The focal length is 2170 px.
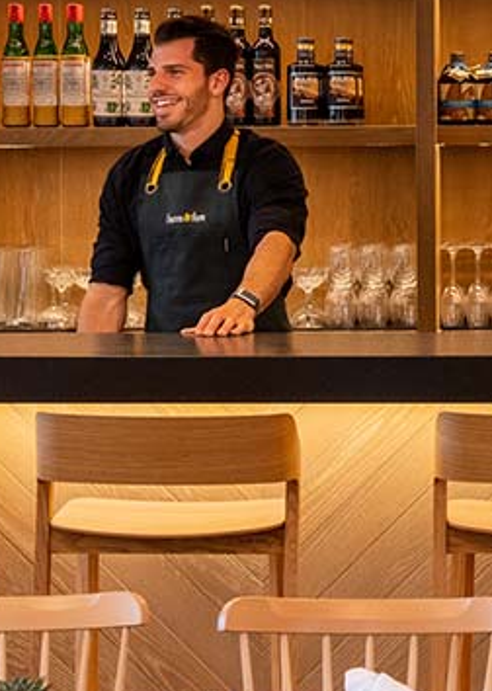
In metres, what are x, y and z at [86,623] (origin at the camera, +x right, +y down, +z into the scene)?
(-0.22, 0.39, 3.08)

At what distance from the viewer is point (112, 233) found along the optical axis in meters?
5.05

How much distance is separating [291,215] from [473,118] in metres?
1.28

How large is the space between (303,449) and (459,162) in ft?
6.43

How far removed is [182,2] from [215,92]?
143 cm

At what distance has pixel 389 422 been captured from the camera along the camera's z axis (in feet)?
15.0

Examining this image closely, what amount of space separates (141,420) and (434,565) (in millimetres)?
602

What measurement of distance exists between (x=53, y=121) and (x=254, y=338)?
73.4 inches

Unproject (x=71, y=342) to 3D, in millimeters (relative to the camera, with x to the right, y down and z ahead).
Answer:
(-354, -6, 4424)

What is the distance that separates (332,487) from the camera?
4.58 metres

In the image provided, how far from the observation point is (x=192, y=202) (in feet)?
16.2

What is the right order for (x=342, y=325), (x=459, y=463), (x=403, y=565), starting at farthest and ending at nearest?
(x=342, y=325), (x=403, y=565), (x=459, y=463)

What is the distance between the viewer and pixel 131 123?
6.06 m

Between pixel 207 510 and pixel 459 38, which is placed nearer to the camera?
pixel 207 510

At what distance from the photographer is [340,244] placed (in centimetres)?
624

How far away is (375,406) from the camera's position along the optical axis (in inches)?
180

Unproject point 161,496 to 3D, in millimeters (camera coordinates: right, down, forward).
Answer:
(-180, 320, 4631)

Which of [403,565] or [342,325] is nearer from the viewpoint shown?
[403,565]

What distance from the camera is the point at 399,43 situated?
6305 mm

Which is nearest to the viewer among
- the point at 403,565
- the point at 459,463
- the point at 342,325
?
the point at 459,463

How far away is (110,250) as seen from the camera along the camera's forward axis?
504 centimetres

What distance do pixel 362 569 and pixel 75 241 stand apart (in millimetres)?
2096
